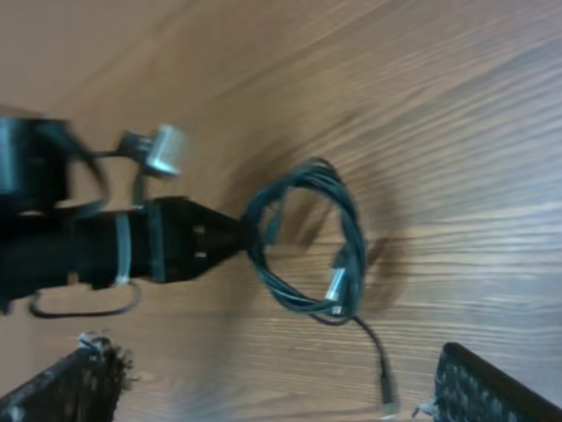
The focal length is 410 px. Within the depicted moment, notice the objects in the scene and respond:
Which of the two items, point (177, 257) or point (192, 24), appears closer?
point (177, 257)

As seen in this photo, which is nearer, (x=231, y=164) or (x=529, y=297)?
(x=529, y=297)

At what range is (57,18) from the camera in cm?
61.9

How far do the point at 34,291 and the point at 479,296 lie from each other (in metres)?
0.340

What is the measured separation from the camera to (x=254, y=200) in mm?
379

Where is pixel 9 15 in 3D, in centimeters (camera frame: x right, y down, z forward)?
(-40.4, -29.0, 60.5)

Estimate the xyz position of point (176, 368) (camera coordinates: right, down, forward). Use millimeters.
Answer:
(-149, 224, 580)

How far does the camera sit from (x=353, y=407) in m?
0.397

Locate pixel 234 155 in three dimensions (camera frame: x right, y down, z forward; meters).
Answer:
(-0.059, -0.070, 0.520)

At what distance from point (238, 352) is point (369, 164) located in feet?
0.915

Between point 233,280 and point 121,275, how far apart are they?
0.210m

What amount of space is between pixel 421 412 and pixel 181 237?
257 mm

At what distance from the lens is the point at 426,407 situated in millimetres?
351

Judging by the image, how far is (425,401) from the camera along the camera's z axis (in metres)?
0.352

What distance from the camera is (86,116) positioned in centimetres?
79.7

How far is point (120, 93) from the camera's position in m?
0.713

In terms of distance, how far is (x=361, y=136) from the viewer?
1.325ft

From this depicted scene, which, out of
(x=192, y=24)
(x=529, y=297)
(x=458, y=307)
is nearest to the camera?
(x=529, y=297)

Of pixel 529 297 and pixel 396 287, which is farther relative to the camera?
pixel 396 287

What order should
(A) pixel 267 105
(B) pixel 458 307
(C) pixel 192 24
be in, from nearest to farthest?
(B) pixel 458 307 → (A) pixel 267 105 → (C) pixel 192 24

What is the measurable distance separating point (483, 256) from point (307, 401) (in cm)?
23.9

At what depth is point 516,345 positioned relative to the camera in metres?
0.309

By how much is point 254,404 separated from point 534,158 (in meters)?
0.391
